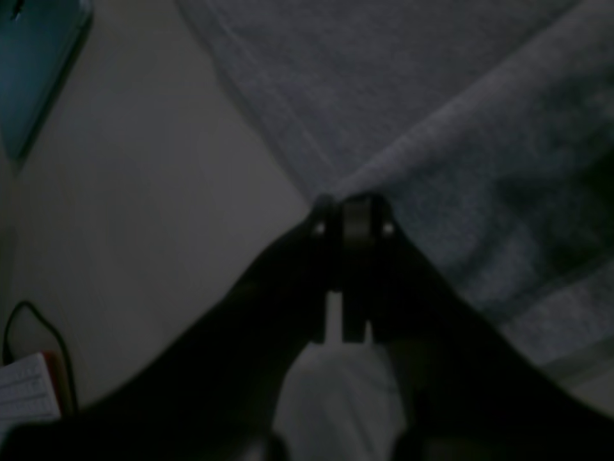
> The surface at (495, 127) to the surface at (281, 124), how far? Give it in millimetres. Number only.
116
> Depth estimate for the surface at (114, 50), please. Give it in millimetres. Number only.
307
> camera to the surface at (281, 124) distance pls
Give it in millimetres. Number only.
201
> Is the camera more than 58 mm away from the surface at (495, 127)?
Yep
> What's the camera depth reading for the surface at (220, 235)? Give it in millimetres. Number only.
234
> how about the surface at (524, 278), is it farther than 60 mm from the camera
Yep
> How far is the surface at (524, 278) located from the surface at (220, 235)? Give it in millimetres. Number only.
178
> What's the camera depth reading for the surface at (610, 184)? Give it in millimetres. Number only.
109
